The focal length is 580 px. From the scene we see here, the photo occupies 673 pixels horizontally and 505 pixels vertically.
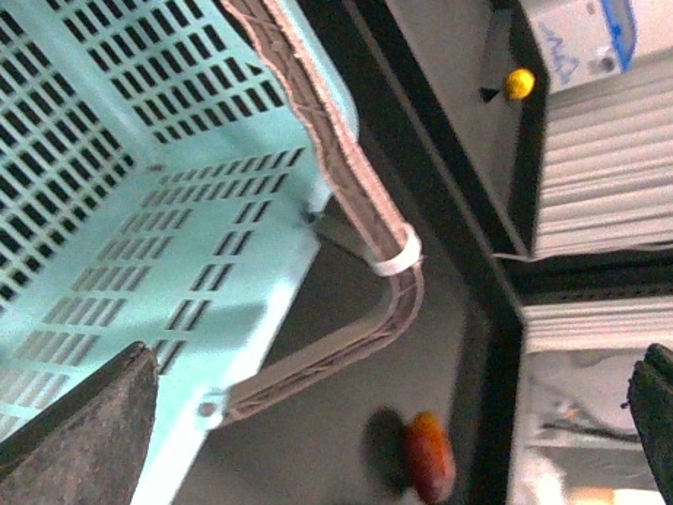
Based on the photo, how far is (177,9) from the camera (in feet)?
1.332

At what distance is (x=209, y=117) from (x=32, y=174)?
0.449 ft

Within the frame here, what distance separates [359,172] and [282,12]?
0.058m

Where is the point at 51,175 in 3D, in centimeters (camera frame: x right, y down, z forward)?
(-21.3, -5.7, 43.2)

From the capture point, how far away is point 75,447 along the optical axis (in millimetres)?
75

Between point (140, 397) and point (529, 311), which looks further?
point (529, 311)

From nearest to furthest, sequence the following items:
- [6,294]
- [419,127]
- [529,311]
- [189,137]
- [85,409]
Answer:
[85,409]
[6,294]
[189,137]
[419,127]
[529,311]

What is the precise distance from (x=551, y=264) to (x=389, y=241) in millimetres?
954

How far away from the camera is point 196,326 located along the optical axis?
13.93 inches

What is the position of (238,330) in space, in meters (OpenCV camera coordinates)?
(-0.055, 0.044, 0.329)

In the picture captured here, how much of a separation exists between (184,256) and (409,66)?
0.565m

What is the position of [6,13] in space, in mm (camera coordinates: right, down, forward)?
(-239, -173, 414)

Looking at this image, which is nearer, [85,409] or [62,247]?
[85,409]

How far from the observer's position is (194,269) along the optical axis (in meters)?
0.401

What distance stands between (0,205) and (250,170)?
179 millimetres

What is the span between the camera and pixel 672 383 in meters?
0.089

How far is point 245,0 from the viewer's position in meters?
0.167

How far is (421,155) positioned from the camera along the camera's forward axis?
863 millimetres

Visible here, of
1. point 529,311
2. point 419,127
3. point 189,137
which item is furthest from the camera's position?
point 529,311

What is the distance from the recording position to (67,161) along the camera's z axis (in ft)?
1.452

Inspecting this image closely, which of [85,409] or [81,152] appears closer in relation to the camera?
[85,409]

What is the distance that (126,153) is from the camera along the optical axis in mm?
484

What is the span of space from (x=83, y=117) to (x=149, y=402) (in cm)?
41.9
